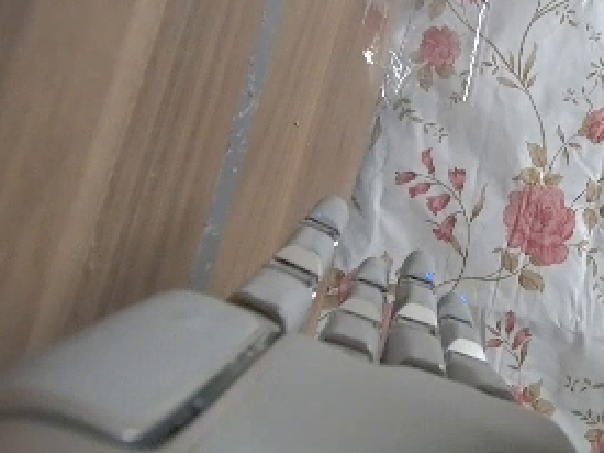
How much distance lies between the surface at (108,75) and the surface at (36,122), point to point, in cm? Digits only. 2.7
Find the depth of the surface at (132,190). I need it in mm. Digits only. 197
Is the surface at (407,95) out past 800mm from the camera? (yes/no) No.
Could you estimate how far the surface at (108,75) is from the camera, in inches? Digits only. 6.8
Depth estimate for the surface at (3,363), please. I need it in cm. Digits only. 16.5
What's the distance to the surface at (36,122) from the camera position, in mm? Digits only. 155
